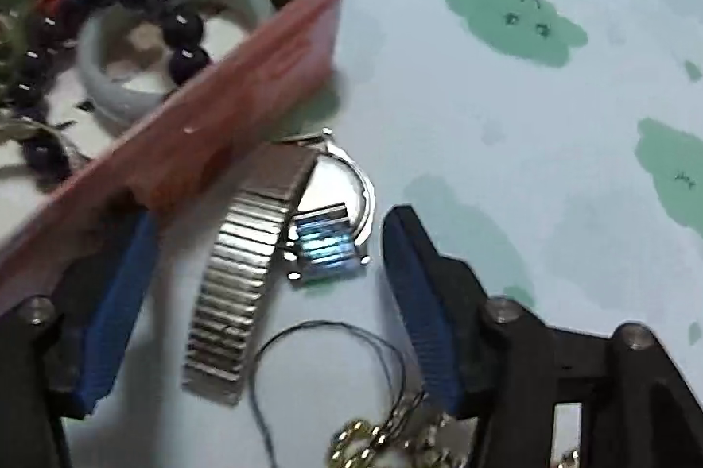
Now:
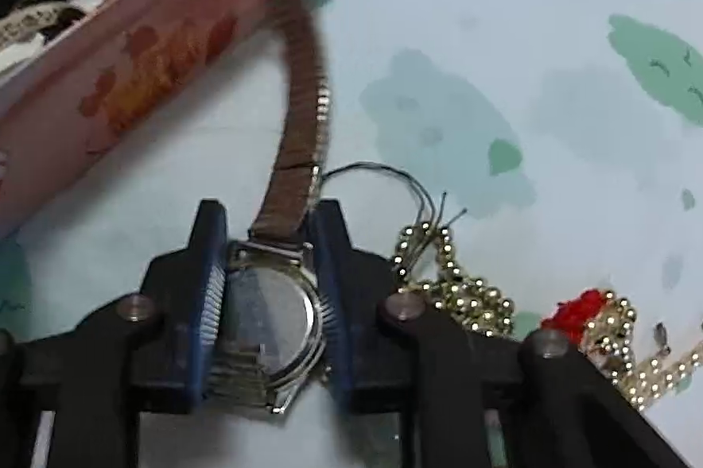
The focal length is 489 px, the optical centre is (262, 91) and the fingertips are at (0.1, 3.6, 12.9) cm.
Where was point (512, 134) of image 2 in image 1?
[527, 276]
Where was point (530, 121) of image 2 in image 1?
[548, 257]
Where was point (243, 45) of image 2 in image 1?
[240, 166]
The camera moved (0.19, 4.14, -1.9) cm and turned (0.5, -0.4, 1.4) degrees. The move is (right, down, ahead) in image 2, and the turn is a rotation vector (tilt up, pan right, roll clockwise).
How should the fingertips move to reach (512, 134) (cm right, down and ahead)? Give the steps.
Match in image 1: (527, 276)
Lens distortion: too large to triangulate
Depth by eye ≈ 14.3 cm
Right of the camera ≈ 8.1 cm
Down from the camera ≈ 1.4 cm
Offset = (right, down, depth) − fingertips = (8.1, 1.4, 14.3) − (0.1, 3.6, 12.9) = (8.0, -2.2, 1.4) cm
Between the fingers? no
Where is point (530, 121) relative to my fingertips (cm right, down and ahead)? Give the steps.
Match in image 1: (548, 257)
Lens distortion: too large to triangulate
Depth by eye ≈ 14.5 cm
Right of the camera ≈ 8.9 cm
Down from the camera ≈ 1.0 cm
Offset = (right, down, depth) − fingertips = (8.9, 1.0, 14.5) − (0.1, 3.6, 12.9) = (8.8, -2.6, 1.6) cm
Between the fingers? no
